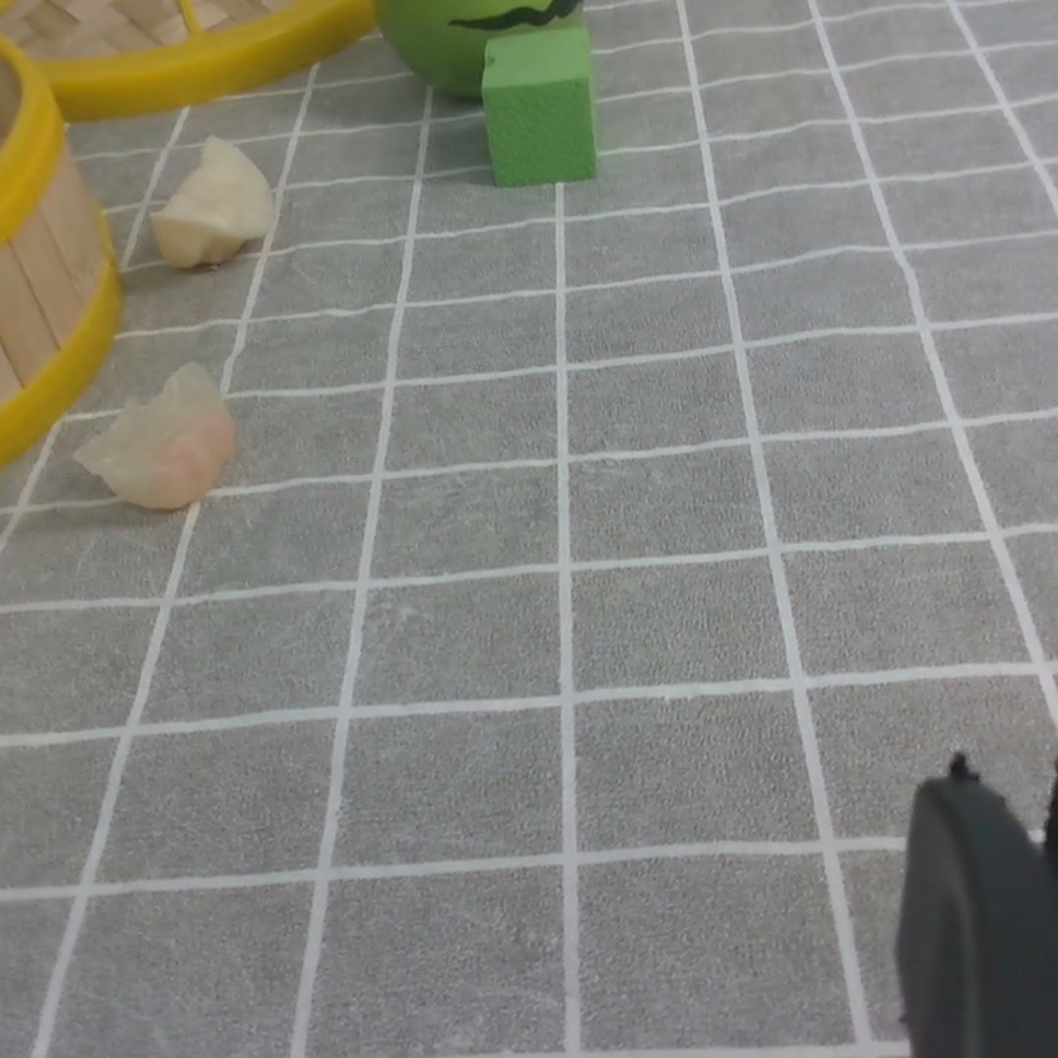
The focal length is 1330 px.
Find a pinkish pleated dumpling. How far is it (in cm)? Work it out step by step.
Position in the image: (159, 457)
Endpoints: (117, 493), (223, 400)
Apparent size = √((223 - 117)² + (493 - 400)²) = 141 px
Actual size ≈ 3.7 cm
Distance = focal length · actual size / apparent size = 1330 · 3.7 / 141 = 34.9 cm
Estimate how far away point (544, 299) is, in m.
0.40
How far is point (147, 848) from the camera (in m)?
0.28
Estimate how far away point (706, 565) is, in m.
0.31
